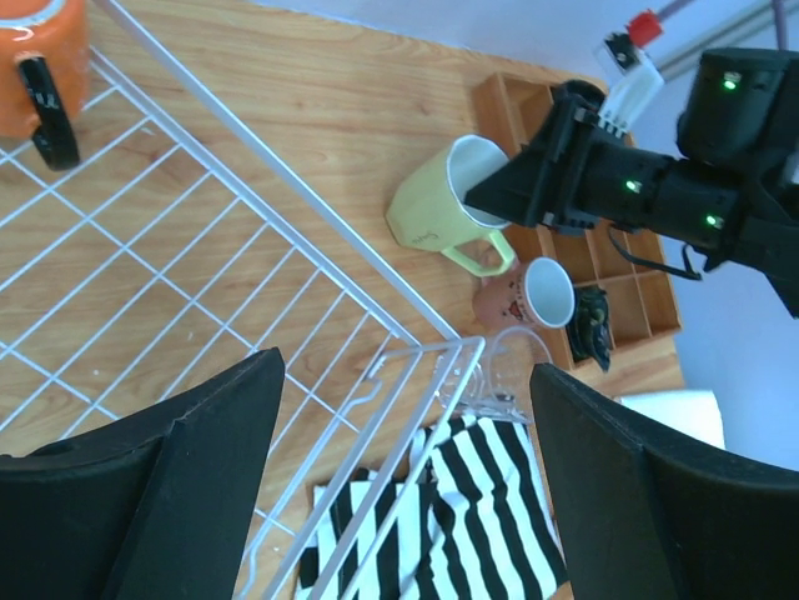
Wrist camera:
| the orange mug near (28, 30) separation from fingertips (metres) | 0.242 |
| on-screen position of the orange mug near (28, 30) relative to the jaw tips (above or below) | above |
